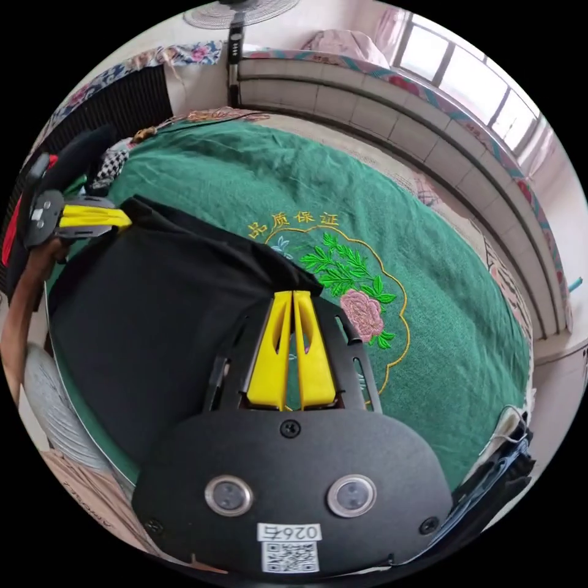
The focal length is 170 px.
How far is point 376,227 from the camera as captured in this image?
29.6 centimetres

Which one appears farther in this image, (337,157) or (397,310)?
(337,157)

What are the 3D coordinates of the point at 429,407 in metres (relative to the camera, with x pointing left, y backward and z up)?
(-0.217, -0.197, -0.178)

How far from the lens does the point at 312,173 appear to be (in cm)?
32.2

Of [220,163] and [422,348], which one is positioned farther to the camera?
[220,163]

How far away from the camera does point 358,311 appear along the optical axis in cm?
24.3

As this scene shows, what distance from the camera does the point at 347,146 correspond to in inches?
17.11

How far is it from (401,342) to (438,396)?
131mm

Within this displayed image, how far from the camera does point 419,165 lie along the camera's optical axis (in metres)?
0.707

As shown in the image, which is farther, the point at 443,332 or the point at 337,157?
the point at 337,157

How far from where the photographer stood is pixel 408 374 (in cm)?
21.4

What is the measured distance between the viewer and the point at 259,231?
0.270m

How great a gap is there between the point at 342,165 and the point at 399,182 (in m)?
0.207

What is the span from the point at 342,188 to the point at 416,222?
0.610 ft

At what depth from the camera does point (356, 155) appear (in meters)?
0.410

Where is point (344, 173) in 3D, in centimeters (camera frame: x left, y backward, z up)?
(-11.1, -33.0, 28.9)

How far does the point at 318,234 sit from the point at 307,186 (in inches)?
5.06

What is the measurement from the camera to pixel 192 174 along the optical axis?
1.030ft

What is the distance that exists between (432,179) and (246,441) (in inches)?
53.23

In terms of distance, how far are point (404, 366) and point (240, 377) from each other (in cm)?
25.1

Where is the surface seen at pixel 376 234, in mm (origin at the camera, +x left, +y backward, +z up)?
(-150, -292, 120)
